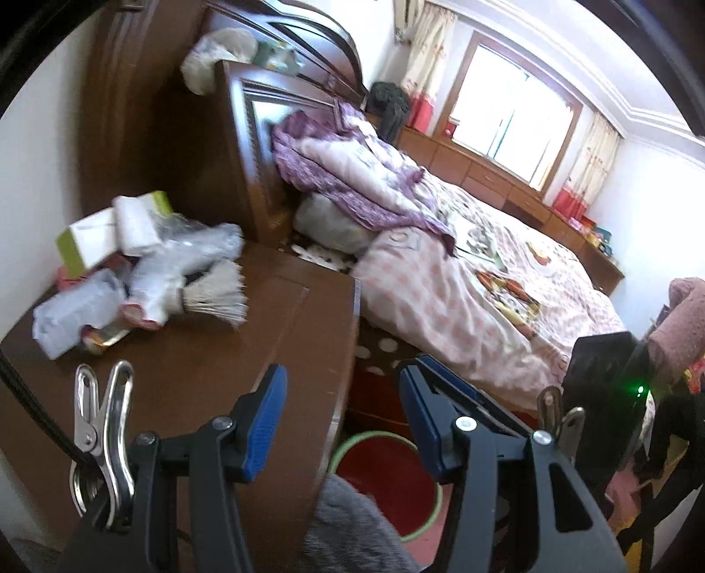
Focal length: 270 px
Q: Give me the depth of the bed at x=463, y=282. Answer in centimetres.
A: The range from the camera to the bed at x=463, y=282 is 51.6 cm.
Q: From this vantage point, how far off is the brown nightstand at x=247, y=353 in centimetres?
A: The distance from the camera to the brown nightstand at x=247, y=353 is 25.6 cm.
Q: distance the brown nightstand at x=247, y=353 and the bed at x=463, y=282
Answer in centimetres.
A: Measured in 3D, the distance from the brown nightstand at x=247, y=353 to the bed at x=463, y=282 is 44.2 cm.
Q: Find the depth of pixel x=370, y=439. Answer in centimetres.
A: The camera's distance to pixel x=370, y=439 comes out to 51.3 cm.
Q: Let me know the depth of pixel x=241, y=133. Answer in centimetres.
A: Seen from the camera, pixel x=241, y=133 lies at a depth of 32.6 cm.
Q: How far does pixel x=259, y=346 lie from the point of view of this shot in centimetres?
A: Looking through the camera, pixel x=259, y=346 is about 26.6 cm away.
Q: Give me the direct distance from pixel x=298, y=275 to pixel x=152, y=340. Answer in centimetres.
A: Pixel x=298, y=275 and pixel x=152, y=340 are 21.5 cm apart.
